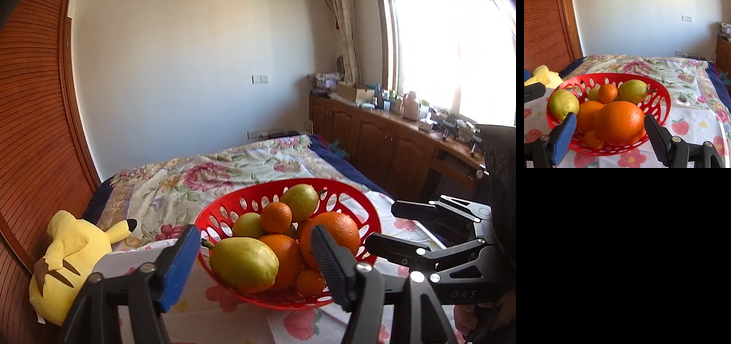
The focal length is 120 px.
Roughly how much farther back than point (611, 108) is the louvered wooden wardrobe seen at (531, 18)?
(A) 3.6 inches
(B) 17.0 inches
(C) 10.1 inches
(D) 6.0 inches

B

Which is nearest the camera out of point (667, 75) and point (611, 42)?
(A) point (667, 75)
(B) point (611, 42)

A

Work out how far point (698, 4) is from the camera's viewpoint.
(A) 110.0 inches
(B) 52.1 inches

B

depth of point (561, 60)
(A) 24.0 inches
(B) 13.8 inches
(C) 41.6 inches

C

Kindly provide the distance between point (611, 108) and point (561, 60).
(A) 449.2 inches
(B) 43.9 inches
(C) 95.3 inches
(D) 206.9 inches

B

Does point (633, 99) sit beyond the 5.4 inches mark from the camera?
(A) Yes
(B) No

A

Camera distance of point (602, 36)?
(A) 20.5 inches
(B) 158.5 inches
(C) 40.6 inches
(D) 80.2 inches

D

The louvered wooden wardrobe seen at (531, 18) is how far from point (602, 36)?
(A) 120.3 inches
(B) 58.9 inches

B

